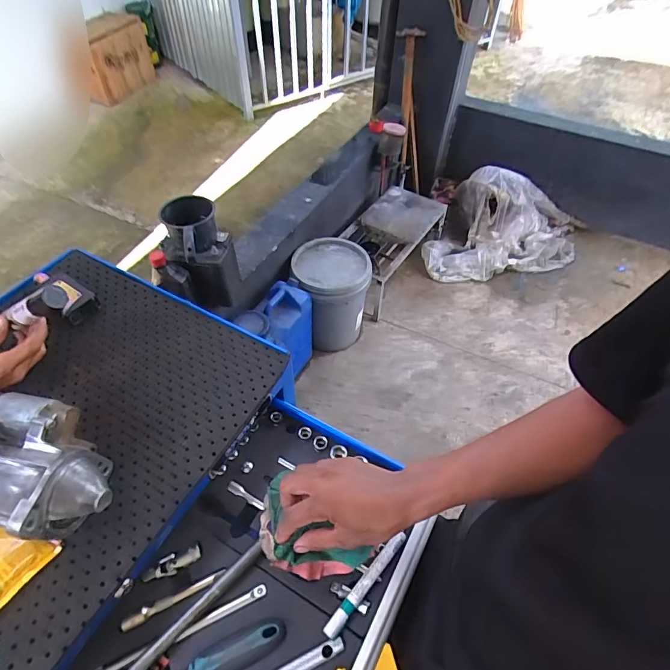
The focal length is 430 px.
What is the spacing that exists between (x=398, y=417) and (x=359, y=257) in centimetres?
63.9

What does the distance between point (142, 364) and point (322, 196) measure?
1362 millimetres

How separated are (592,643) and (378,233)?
71.34 inches

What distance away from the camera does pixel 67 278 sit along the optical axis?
0.681 m

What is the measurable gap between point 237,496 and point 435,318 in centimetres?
154.8

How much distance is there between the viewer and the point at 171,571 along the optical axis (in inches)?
20.87

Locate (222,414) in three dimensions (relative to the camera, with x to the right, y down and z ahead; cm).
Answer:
(-15.1, 10.6, 57.0)

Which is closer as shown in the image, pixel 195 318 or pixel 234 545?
pixel 234 545

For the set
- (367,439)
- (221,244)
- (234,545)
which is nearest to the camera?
(234,545)

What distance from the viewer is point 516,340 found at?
6.395 ft

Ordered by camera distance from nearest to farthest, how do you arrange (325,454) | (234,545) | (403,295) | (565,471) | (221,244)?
(565,471)
(234,545)
(325,454)
(221,244)
(403,295)

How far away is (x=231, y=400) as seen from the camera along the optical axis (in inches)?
23.00

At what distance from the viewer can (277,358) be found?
62.1cm

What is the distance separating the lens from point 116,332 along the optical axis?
2.153ft

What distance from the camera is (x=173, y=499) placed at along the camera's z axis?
0.504 m

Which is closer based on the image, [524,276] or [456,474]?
[456,474]

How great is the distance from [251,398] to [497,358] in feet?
4.975

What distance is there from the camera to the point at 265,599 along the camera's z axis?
513mm

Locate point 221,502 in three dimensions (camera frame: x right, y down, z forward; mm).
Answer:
(-154, 228, 582)

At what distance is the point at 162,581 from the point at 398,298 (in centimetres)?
166.2

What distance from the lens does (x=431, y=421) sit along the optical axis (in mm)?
1640

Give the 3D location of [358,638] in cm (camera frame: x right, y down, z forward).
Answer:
(2.7, 34.6, 48.8)

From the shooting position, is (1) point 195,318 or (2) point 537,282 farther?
(2) point 537,282
